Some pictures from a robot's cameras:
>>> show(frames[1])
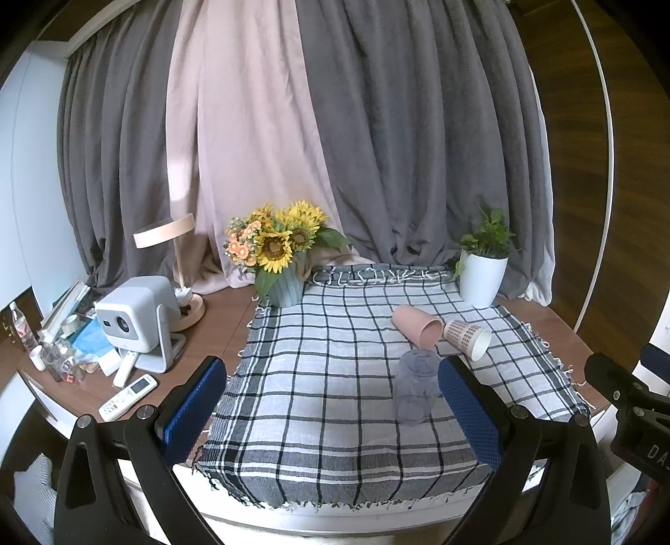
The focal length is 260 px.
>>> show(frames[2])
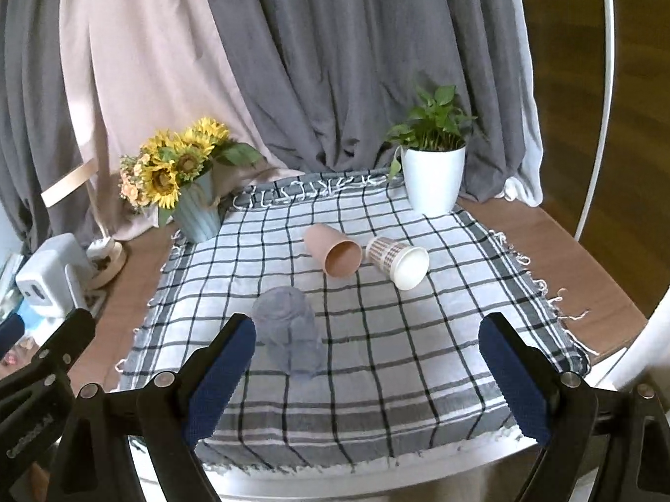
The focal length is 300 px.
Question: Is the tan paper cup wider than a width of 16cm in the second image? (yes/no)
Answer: No

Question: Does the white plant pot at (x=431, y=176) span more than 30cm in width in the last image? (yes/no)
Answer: No

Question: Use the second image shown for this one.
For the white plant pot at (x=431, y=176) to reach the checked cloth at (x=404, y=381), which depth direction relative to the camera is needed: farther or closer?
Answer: Closer

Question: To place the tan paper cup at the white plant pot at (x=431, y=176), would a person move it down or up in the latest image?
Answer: Up

